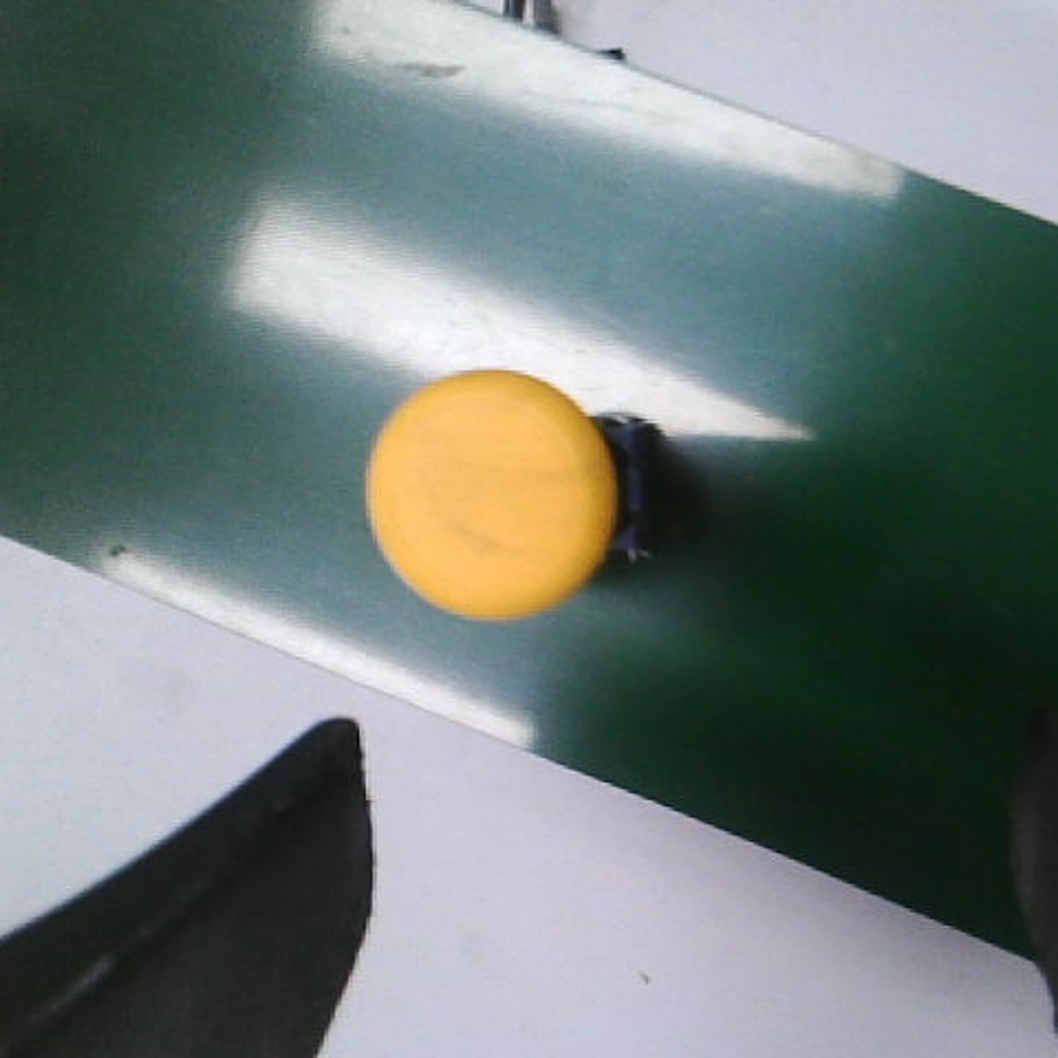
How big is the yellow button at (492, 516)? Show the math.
True size ~ 3.5 cm
Opposite edges: (492, 371), (492, 618)
Size in pixels = 618 - 371 = 247 px
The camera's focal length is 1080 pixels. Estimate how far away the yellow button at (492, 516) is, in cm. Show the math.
Depth = focal length * true size / size in pixels = 1080 * 3.5 / 247 = 15.3 cm
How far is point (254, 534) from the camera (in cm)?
24.1
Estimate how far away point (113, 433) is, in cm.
24.2
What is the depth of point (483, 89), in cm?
23.6
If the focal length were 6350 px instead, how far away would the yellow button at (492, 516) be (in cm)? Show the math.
Depth = focal length * true size / size in pixels = 6350 * 3.5 / 247 = 90.0 cm
